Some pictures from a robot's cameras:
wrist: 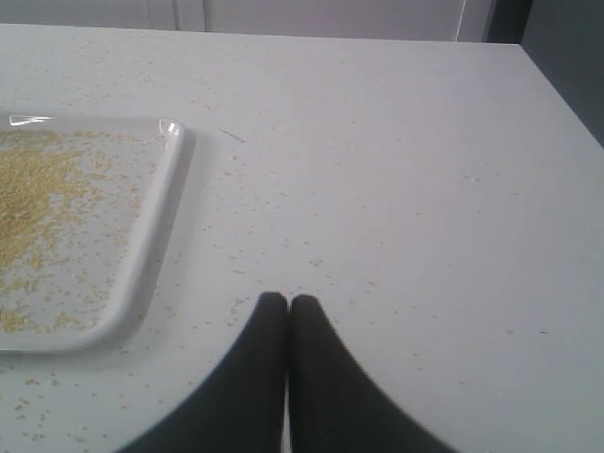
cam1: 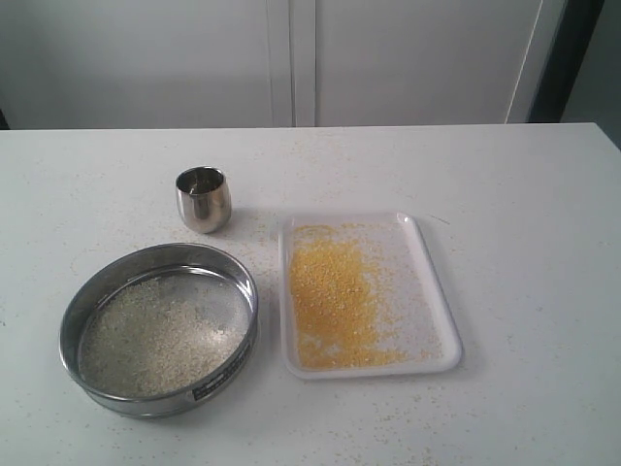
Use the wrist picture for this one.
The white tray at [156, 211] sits thirty-nine centimetres from the camera.
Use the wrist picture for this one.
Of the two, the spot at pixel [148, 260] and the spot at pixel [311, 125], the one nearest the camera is the spot at pixel [148, 260].
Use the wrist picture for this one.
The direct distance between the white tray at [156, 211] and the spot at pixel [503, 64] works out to forty-six centimetres.
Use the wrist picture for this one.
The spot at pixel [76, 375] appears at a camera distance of twenty-nine centimetres.
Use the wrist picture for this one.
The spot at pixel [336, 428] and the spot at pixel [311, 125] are forty-five centimetres apart.
